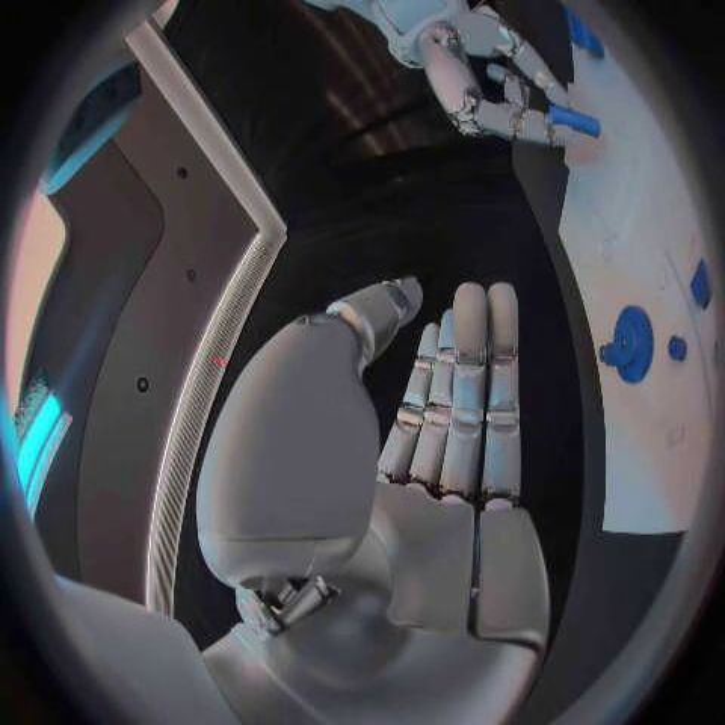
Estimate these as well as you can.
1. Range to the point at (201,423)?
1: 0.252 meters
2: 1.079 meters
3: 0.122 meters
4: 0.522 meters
2
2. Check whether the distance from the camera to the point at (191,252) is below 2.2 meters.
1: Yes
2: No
1
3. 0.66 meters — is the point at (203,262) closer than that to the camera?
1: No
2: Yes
1
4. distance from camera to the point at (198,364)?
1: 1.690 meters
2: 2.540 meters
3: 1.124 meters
3
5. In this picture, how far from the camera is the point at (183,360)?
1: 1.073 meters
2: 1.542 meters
1
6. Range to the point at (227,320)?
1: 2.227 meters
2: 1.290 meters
2
